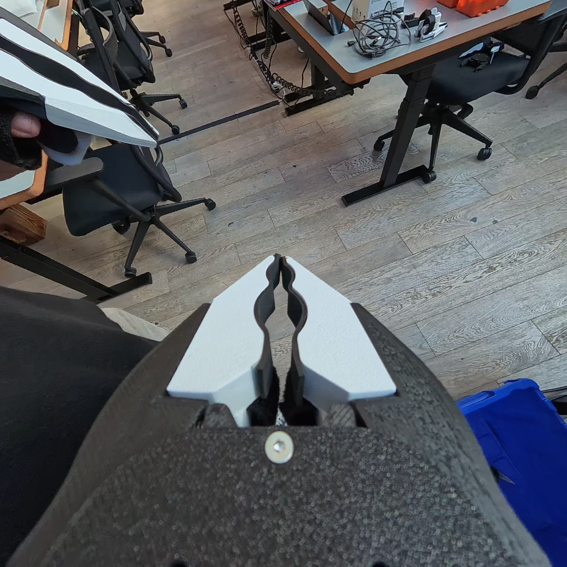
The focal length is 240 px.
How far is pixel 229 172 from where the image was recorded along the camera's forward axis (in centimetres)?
174.8

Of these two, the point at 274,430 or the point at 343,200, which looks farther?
the point at 343,200

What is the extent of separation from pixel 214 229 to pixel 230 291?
1547 mm

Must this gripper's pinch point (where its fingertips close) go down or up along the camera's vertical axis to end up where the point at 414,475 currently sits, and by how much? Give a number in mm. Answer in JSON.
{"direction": "down", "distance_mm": 52}

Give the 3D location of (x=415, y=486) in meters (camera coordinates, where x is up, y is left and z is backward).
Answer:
(-0.038, -0.025, -0.044)

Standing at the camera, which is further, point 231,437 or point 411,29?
point 411,29

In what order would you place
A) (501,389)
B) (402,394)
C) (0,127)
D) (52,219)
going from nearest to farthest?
(402,394) → (0,127) → (501,389) → (52,219)

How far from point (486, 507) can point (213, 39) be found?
12.921 feet

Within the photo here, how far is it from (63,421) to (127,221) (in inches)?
51.72

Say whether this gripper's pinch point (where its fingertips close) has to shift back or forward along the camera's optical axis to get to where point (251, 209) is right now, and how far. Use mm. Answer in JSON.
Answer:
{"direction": "forward", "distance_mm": 1423}

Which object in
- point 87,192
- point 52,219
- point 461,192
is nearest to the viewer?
point 87,192

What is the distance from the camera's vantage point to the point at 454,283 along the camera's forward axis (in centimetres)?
119.3

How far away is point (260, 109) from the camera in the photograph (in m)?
2.013

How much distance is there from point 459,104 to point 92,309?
1.603 m

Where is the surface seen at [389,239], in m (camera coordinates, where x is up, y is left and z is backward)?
(0.251, -0.601, -1.343)

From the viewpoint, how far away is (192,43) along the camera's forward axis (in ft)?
8.884

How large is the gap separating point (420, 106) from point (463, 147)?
0.744 meters

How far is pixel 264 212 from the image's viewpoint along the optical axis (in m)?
1.549

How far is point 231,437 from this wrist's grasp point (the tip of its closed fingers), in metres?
0.113

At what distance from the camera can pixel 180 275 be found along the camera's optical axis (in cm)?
143.8

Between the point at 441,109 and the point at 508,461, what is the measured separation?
1.749 metres

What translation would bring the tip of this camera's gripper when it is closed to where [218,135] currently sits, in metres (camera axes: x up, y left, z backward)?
(1.189, 0.526, -1.789)

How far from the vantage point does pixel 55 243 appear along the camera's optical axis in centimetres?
168.7

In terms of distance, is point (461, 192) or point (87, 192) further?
point (461, 192)

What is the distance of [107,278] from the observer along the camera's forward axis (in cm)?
150.1

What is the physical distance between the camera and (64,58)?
6.64 inches

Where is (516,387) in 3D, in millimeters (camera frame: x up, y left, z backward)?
(-308, -692, -708)
